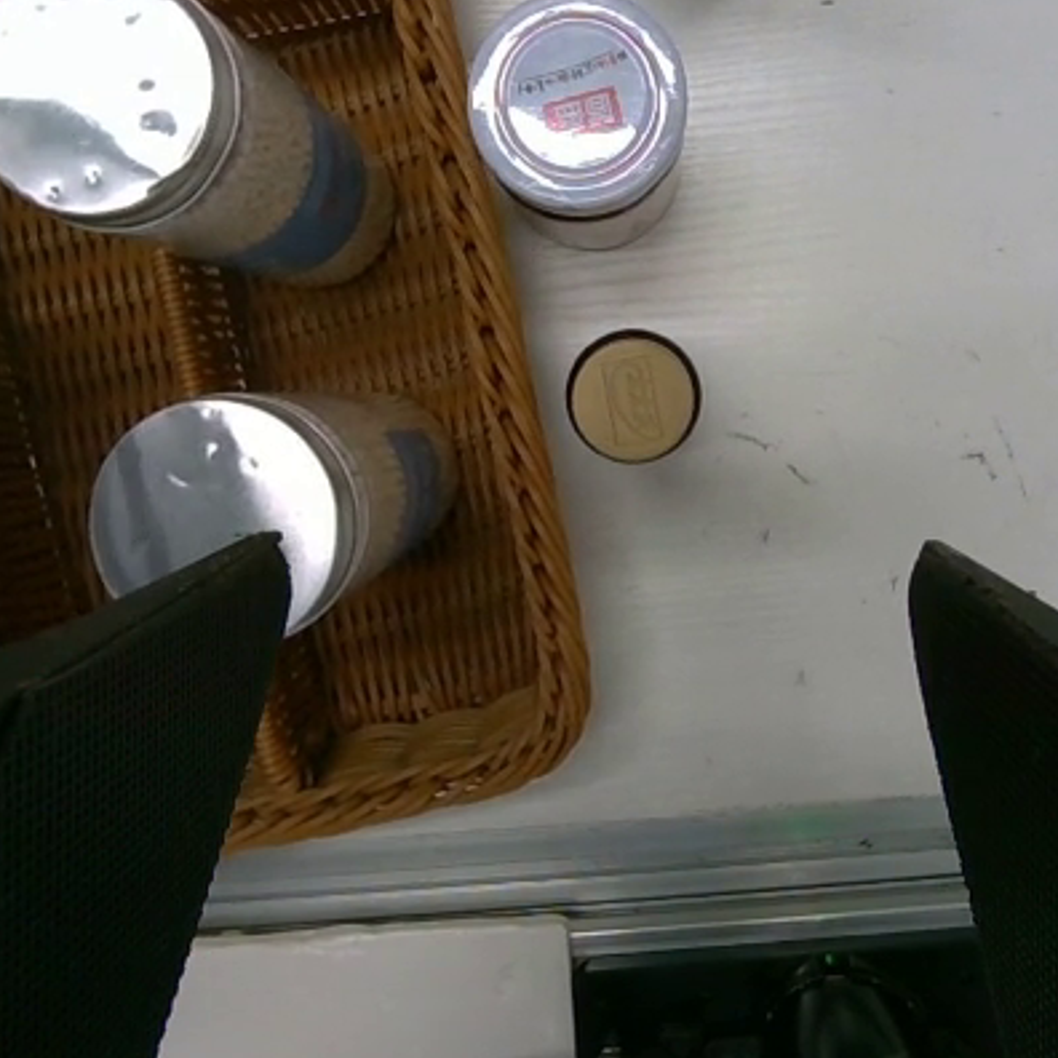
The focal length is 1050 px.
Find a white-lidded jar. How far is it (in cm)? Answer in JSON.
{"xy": [113, 100], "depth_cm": 22.5}
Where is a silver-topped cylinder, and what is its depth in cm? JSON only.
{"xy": [351, 474], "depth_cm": 23.9}
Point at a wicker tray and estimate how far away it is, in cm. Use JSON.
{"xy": [12, 337], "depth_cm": 38.0}
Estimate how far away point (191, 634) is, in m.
0.120
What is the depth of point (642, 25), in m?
0.287
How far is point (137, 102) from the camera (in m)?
0.226
